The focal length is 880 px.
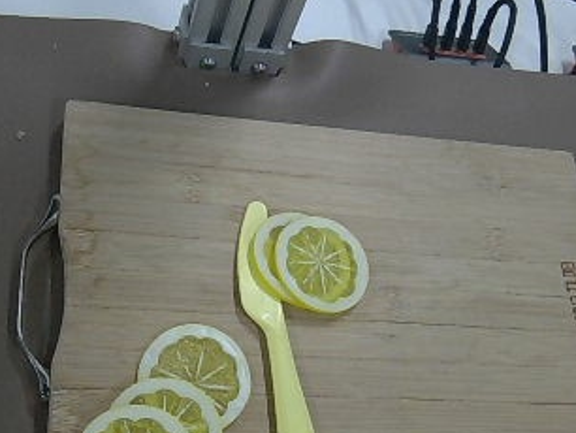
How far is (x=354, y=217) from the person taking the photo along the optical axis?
0.520m

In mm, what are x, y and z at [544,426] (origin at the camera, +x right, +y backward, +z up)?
(143, -485, -117)

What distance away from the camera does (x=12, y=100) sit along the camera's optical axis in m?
0.515

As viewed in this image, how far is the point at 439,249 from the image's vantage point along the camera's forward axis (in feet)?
1.722

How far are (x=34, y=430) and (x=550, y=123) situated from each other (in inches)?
15.94

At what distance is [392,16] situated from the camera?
30.90 inches

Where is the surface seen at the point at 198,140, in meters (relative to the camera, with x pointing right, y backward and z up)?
(-0.053, -0.518, 0.044)

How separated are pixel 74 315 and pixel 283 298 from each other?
0.362 ft

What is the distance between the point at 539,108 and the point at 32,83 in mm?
344

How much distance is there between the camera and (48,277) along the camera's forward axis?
464mm

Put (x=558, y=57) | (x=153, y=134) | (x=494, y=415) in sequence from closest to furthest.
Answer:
1. (x=494, y=415)
2. (x=153, y=134)
3. (x=558, y=57)

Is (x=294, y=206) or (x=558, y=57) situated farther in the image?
(x=558, y=57)

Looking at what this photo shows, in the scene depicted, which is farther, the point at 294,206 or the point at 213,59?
the point at 213,59

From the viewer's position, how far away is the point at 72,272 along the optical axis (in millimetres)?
455

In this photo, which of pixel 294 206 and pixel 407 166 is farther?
pixel 407 166

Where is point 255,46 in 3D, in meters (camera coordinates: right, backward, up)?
(-0.021, -0.549, 0.104)

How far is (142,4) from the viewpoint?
723 millimetres

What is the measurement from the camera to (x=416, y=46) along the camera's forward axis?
2.440ft

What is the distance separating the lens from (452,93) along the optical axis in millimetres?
611

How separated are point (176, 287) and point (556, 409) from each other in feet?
0.737

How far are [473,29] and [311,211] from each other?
1.087 feet

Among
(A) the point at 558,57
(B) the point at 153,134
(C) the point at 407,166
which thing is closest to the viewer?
(B) the point at 153,134

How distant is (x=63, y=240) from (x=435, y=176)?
23.2 cm
